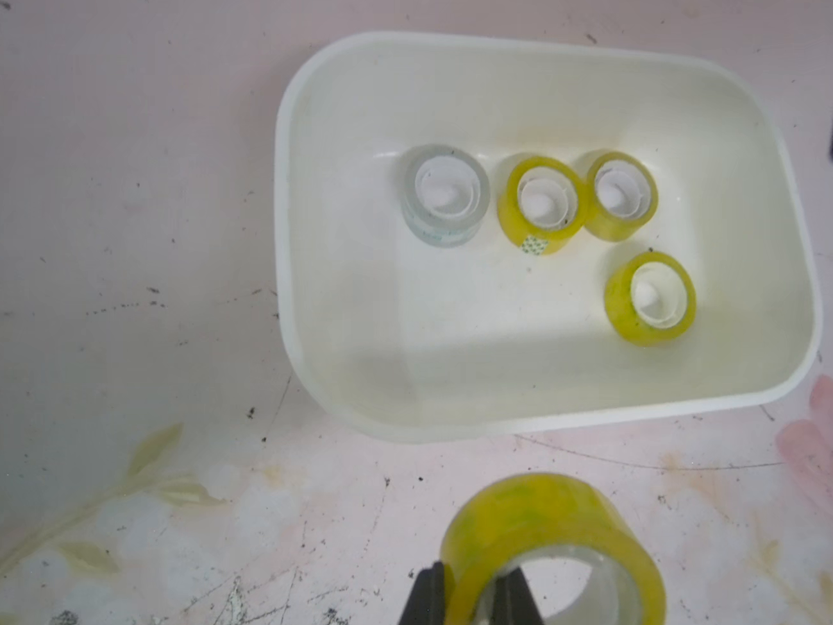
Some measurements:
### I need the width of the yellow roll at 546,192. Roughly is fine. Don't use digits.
Five centimetres

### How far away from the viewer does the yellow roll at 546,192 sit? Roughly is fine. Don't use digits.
Twenty-six centimetres

